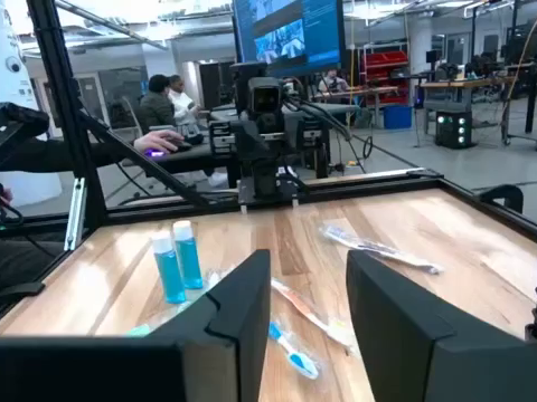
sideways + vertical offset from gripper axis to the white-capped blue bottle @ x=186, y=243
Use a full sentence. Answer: To line the gripper up with the white-capped blue bottle @ x=186, y=243 in its own frame, it should move 11.5 centimeters left and 14.0 centimeters down.
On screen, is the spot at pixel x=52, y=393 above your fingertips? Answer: No.
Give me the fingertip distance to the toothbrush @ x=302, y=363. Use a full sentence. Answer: The gap from the gripper tips to the toothbrush @ x=302, y=363 is around 25.8 centimeters.
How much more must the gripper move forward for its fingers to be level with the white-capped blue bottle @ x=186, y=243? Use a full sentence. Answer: The gripper's remaining advance to be level with the white-capped blue bottle @ x=186, y=243 is 28.5 centimeters.
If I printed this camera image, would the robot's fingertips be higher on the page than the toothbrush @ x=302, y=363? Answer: Yes.
